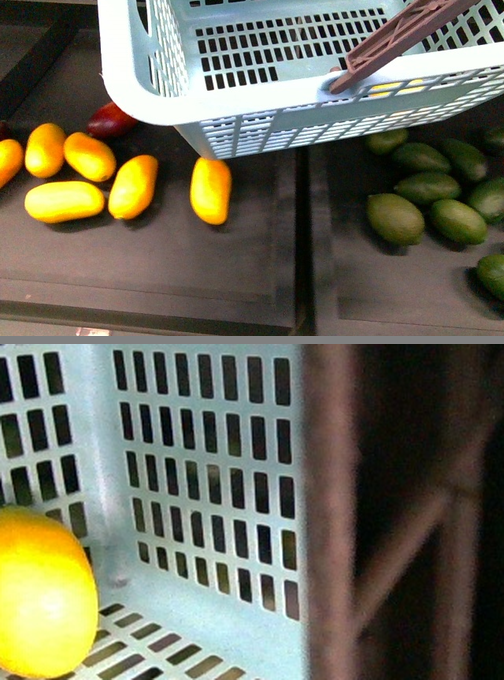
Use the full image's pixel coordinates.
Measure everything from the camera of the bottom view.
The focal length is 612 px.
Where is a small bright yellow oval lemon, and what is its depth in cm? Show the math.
Position in the image: (29, 593)
Edge pixels: (29, 508), (29, 677)
Size in the image = 677 - 508 = 169 px
Actual size: about 7.9 cm
Depth = focal length * actual size / size in the image = 612 * 7.9 / 169 = 28.6 cm
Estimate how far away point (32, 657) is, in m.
0.275
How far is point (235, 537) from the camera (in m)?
0.304
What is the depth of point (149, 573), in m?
0.350
